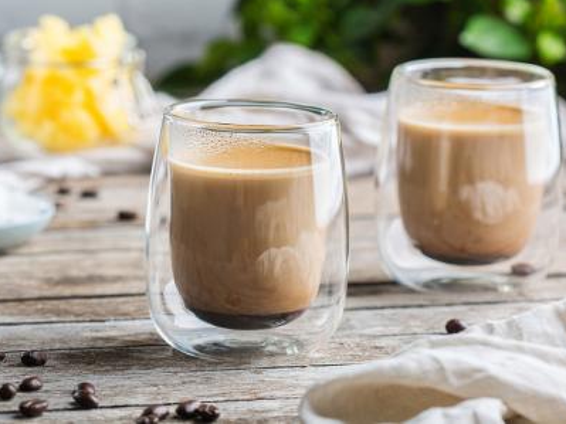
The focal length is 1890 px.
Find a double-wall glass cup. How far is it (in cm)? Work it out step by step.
Position in the image: (246, 229)
Endpoints: (243, 356), (251, 101)
Apparent size = √((251 - 243)² + (356 - 101)²) = 255 px
Physical size ≈ 10.5 cm
Distance = focal length × physical size / apparent size = 1890 × 10.5 / 255 = 77.8 cm
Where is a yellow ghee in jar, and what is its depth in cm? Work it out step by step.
Position in the image: (74, 85)
Endpoints: (50, 151), (105, 14)
Apparent size = √((105 - 50)² + (151 - 14)²) = 148 px
Physical size ≈ 9.1 cm
Distance = focal length × physical size / apparent size = 1890 × 9.1 / 148 = 116.2 cm
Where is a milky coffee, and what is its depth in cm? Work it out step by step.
Position in the image: (247, 233)
Endpoints: (246, 142), (247, 328)
Apparent size = √((247 - 246)² + (328 - 142)²) = 186 px
Physical size ≈ 7.6 cm
Distance = focal length × physical size / apparent size = 1890 × 7.6 / 186 = 77.2 cm
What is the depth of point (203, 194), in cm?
77.2
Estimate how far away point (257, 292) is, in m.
0.772
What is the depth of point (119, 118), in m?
1.169
